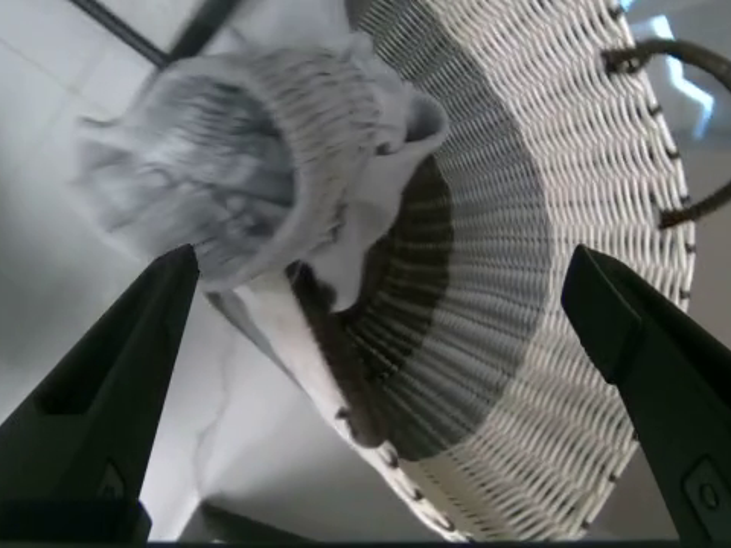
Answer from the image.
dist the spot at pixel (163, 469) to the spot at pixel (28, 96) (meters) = 0.496
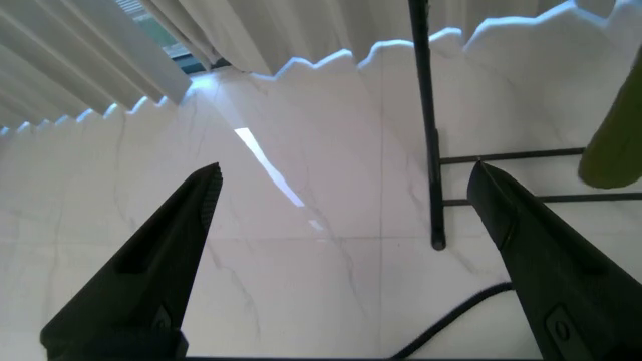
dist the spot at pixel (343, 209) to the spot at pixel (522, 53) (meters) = 0.821
